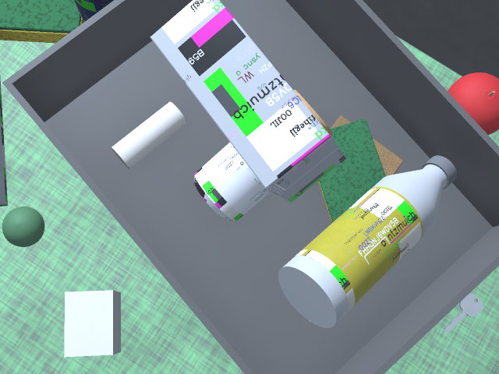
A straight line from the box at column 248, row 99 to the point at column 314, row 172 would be 89 millimetres long.
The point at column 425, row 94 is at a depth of 627 millimetres.
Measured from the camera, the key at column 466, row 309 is 683 millimetres away.
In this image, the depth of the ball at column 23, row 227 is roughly 636 millimetres.
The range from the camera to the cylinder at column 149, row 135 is 670 millimetres.
